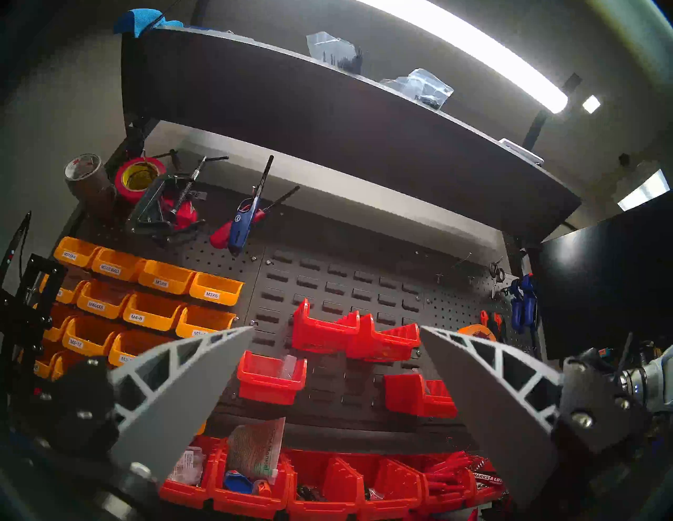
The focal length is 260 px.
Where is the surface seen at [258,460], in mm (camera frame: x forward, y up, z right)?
(356, -310, -121)

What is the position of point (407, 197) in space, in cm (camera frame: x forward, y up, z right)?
(105.2, 26.6, 30.1)

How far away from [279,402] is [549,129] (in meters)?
1.410

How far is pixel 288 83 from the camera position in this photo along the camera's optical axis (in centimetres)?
57.5

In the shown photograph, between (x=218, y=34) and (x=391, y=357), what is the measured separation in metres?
0.801

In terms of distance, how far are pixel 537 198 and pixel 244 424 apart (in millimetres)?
1042

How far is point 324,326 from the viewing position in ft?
1.438

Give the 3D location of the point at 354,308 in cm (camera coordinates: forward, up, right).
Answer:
(63.5, -11.9, 4.8)

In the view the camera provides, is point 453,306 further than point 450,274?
No

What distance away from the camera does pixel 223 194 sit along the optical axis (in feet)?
2.190

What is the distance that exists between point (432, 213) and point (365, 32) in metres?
0.776

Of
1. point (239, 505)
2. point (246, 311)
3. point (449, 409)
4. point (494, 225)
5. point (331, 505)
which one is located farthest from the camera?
point (494, 225)

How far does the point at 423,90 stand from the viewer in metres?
0.581

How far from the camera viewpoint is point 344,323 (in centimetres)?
49.4

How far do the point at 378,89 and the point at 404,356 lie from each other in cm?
59.6

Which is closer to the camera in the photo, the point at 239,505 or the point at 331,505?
the point at 239,505

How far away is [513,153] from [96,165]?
103.1 centimetres

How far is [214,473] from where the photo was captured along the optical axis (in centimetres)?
28.3

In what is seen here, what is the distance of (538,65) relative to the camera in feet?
1.843

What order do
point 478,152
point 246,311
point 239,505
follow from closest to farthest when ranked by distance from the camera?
1. point 239,505
2. point 246,311
3. point 478,152

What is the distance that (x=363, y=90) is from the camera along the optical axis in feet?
1.875

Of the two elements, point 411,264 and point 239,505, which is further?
point 411,264

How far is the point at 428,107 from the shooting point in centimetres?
59.0
